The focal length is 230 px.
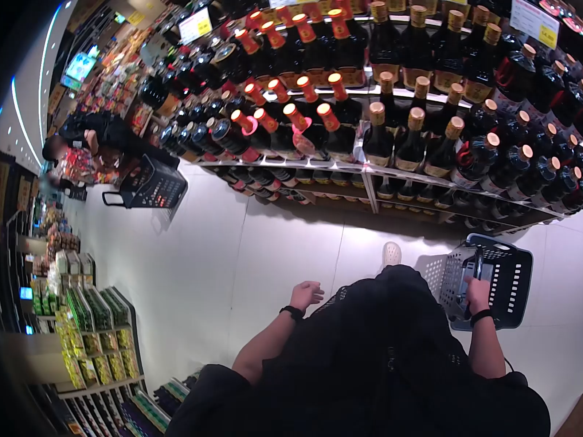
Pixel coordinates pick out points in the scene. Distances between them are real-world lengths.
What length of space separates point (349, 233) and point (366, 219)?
148mm

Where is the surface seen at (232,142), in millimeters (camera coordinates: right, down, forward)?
(-204, -255, 717)

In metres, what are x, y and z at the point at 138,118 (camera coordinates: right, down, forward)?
(-1.922, -1.204, 2.090)

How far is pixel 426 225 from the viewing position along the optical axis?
119.9 cm

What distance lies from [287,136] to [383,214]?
861 mm

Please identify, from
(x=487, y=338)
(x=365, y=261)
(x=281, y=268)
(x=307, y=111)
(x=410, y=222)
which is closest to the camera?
(x=487, y=338)

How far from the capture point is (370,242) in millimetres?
1416

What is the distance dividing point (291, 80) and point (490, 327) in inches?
33.55

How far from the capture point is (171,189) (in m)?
2.07

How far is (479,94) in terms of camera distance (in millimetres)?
367

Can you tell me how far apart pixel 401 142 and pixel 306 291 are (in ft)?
1.62

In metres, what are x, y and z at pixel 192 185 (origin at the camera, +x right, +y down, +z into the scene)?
(-1.066, -0.351, 2.238)

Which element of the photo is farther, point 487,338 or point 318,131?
point 318,131

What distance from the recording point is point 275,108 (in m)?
0.71

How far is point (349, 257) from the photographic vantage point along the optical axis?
4.817 ft

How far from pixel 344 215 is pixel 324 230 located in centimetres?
17.6

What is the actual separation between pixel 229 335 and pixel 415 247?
1.64m

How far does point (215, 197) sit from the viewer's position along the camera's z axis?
204.1cm

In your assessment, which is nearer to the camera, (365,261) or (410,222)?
(410,222)

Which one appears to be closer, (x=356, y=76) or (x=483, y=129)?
(x=483, y=129)

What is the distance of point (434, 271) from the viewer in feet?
3.88

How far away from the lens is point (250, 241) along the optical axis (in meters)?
1.77

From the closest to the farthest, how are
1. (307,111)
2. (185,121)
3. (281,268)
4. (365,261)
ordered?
1. (307,111)
2. (185,121)
3. (365,261)
4. (281,268)
